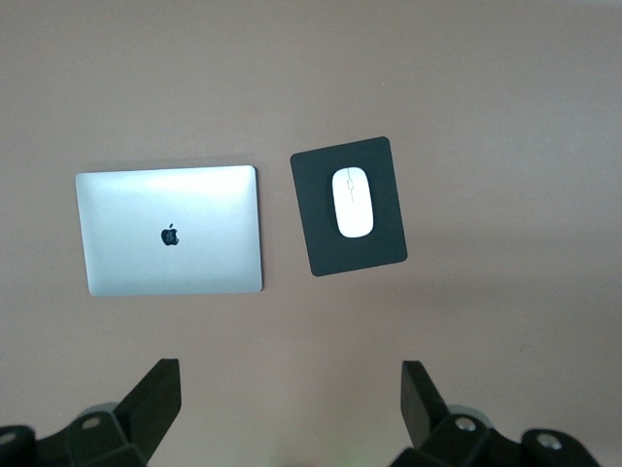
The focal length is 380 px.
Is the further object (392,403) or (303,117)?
(392,403)

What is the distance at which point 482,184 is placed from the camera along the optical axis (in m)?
0.613

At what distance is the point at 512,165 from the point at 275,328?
47.8 centimetres

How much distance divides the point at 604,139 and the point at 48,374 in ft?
3.384

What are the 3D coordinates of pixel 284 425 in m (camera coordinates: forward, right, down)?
(0.677, -0.054, 0.339)

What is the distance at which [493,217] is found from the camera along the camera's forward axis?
24.37 inches

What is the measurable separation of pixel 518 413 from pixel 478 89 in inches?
21.97

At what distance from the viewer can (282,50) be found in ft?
1.951

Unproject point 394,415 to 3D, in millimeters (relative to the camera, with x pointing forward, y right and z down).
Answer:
(668, 143, 318)

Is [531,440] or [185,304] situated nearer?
[531,440]

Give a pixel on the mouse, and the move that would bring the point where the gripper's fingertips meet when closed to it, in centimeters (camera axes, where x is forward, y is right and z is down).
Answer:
(352,201), offset (43.3, 7.1, -11.9)

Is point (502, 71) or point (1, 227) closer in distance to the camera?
point (502, 71)

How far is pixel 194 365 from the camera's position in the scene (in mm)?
666

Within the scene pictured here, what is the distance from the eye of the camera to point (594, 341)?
64.1 cm

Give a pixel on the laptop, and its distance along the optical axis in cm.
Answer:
(170, 244), 63.2 cm

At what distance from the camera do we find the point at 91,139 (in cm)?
62.0

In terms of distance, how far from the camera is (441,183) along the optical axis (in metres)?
0.614

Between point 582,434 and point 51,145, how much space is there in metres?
1.044

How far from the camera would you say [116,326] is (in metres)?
0.661
